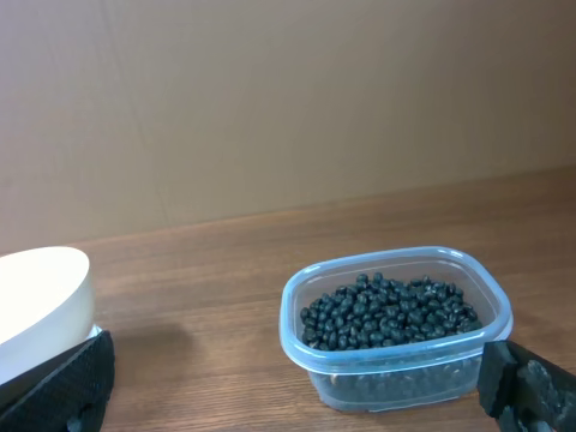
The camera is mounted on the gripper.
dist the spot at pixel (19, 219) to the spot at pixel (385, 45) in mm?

638 millimeters

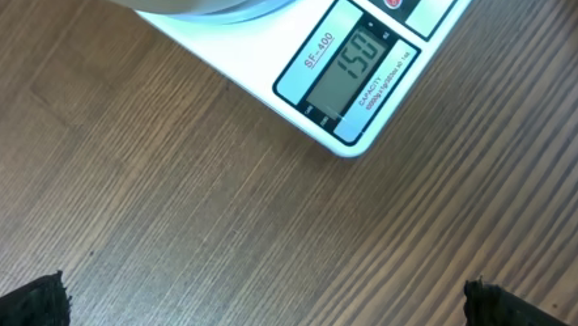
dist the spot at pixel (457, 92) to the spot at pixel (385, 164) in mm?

60 millimeters

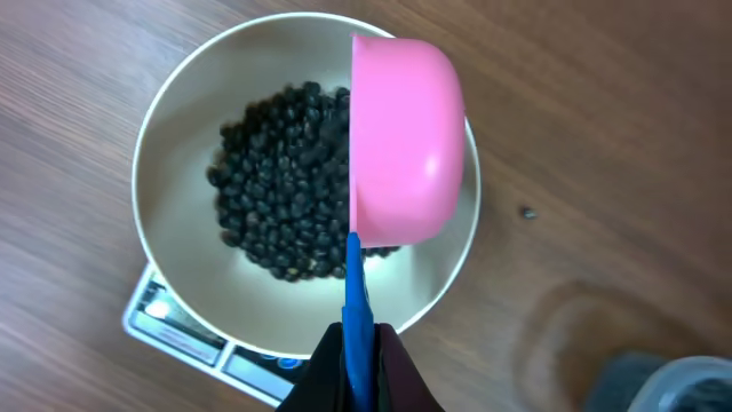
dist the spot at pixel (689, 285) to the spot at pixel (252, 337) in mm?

346 millimeters

